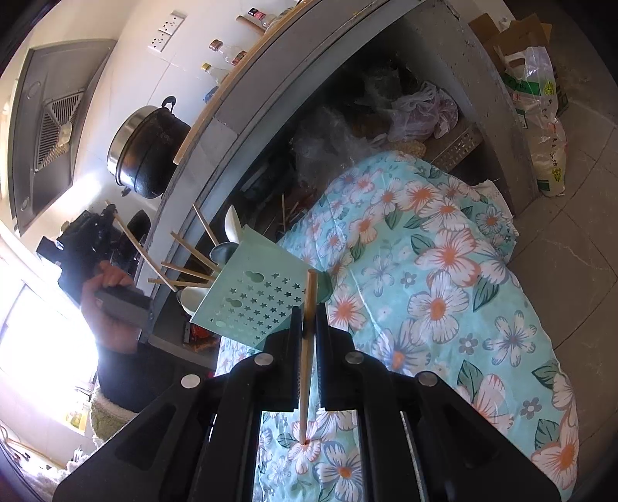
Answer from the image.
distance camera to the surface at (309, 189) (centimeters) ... 62
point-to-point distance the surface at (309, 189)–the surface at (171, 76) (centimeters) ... 76
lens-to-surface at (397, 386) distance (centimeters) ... 6
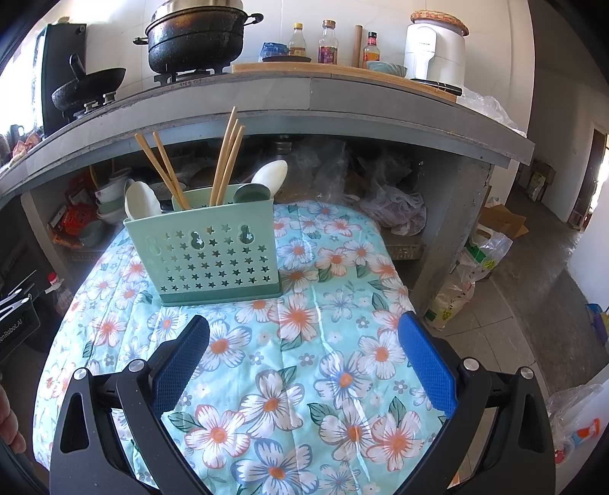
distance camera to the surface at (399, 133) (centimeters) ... 38
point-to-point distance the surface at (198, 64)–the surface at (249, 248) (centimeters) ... 52
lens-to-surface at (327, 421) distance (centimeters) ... 19
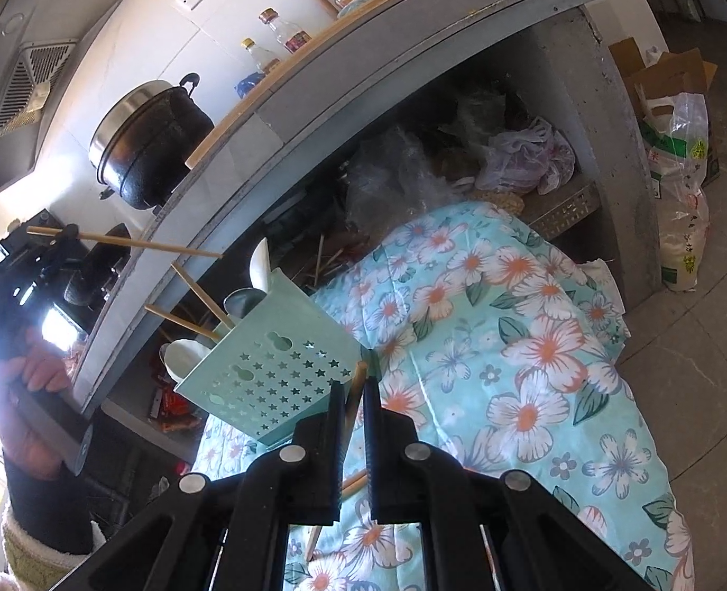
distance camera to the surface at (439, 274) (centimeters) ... 36
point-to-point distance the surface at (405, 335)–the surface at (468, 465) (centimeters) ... 15
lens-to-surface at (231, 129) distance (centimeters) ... 33
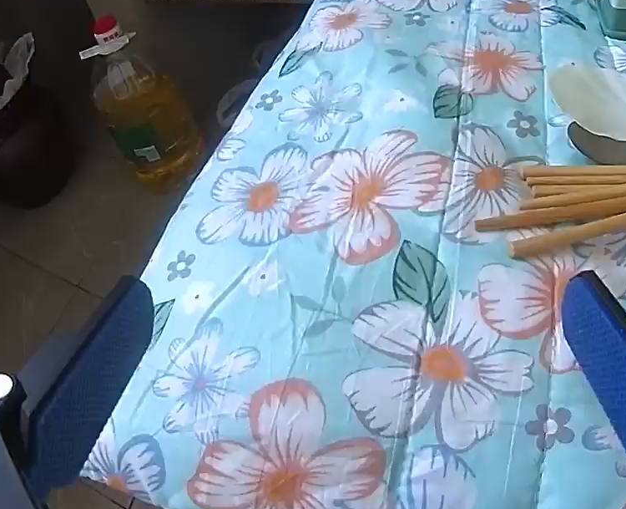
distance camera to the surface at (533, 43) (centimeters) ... 28
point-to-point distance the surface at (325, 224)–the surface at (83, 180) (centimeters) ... 93
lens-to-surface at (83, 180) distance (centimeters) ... 101
